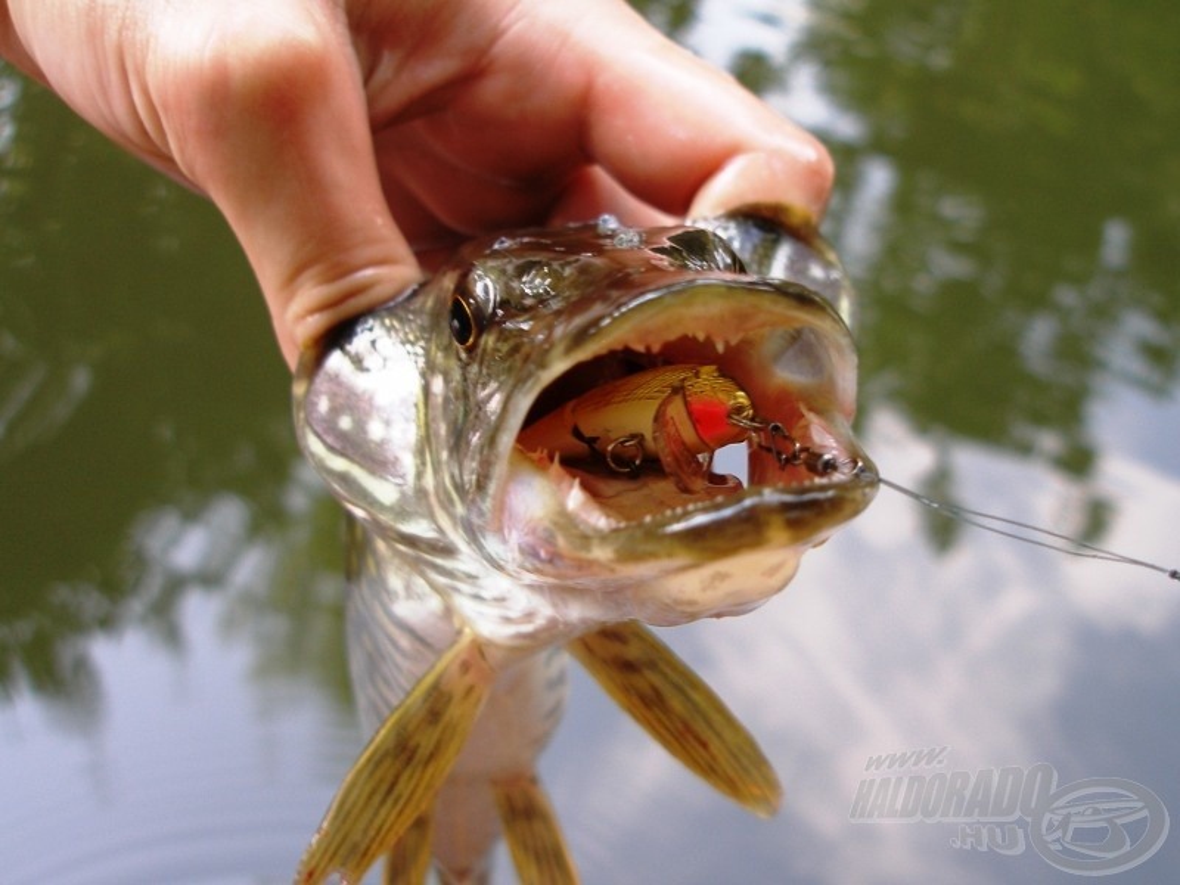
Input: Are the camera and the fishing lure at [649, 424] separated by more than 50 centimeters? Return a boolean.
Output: False
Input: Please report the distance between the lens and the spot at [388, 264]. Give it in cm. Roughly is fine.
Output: ~34 centimeters.
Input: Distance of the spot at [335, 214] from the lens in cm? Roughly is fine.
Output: ~33 centimeters.
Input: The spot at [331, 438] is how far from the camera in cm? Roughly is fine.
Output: ~34 centimeters.
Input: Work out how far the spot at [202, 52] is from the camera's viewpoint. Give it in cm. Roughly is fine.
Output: ~31 centimeters.
